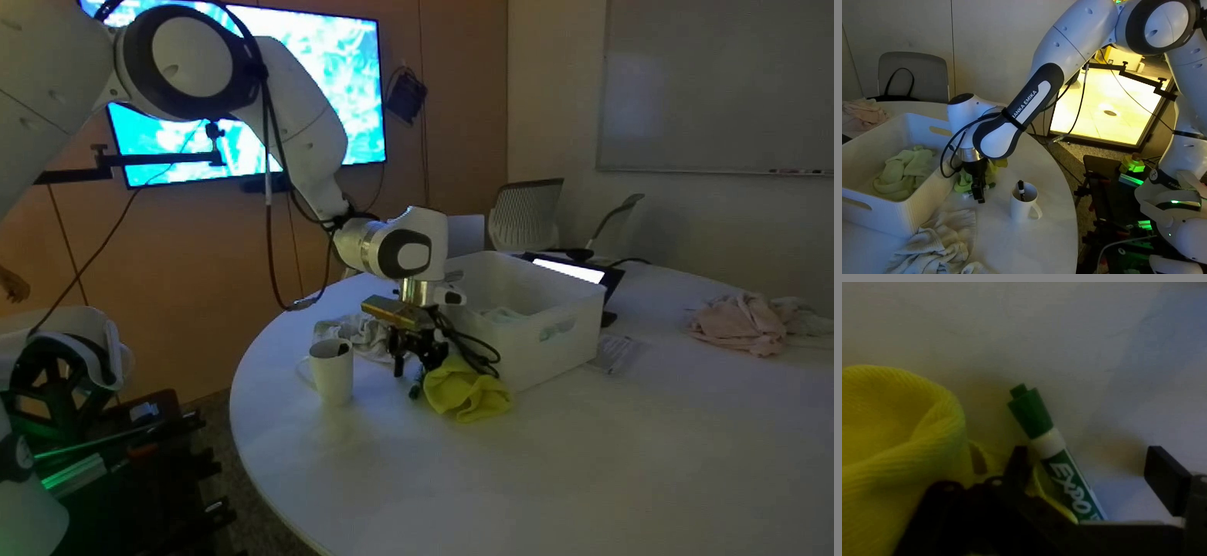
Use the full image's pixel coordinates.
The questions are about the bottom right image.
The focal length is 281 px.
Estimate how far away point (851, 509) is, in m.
0.090
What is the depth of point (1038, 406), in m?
0.143
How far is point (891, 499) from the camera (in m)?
0.099
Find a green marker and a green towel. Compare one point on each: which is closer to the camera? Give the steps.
Green marker: at (1070, 479), depth ≈ 14.7 cm
Green towel: at (876, 445), depth ≈ 12.4 cm
Comparison: 12.4 < 14.7
Closer: green towel
